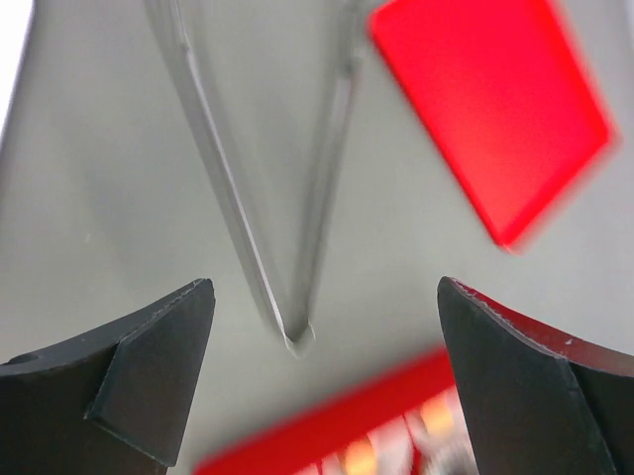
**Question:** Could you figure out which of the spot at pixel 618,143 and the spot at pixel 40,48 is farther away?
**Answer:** spot at pixel 618,143

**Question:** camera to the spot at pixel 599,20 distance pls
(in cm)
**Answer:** 42.7

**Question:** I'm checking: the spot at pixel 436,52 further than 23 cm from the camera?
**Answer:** yes

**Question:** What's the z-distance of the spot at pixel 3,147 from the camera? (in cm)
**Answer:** 23.4

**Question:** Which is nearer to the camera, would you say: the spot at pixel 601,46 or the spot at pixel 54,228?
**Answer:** spot at pixel 54,228

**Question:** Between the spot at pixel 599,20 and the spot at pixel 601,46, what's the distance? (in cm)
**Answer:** 2.8

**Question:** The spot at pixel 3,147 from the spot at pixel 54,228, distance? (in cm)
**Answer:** 5.6

